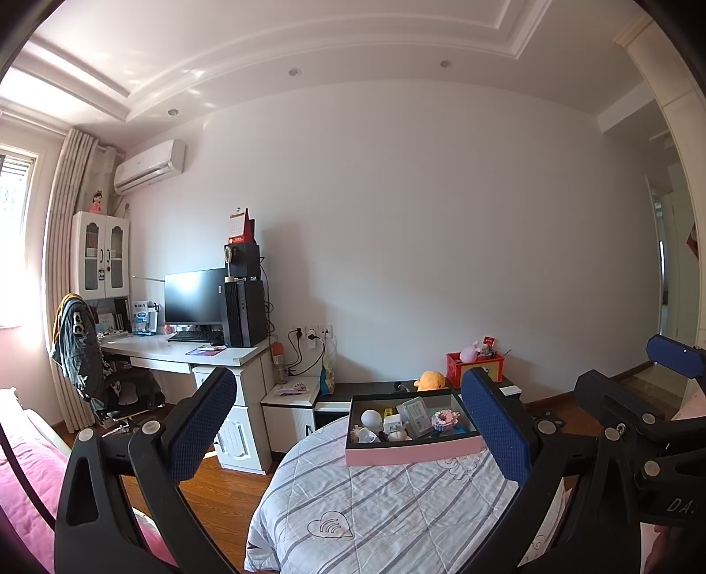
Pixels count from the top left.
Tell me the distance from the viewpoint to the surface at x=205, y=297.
about 162.7cm
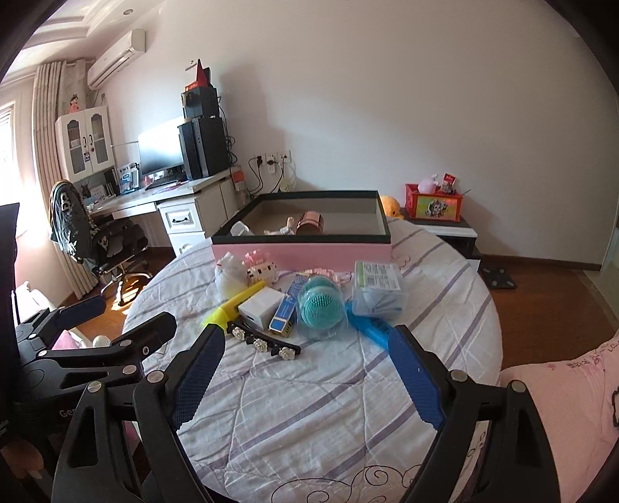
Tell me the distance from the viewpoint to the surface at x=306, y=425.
about 16.1cm
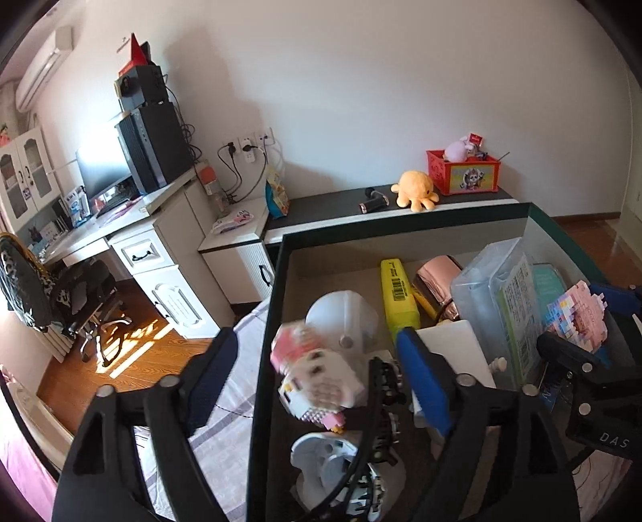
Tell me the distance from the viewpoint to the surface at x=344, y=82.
about 88.3cm
